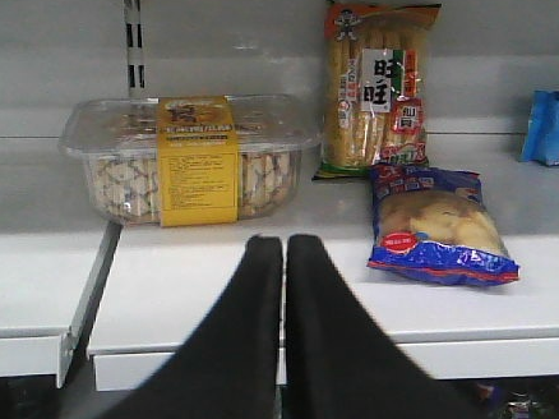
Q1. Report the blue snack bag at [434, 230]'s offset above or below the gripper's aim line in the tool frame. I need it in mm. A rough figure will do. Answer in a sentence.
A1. Shift 207 mm down.

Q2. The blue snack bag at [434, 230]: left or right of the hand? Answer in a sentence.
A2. I'm going with right.

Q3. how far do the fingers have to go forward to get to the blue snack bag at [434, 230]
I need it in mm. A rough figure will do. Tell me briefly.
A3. About 368 mm along the axis.

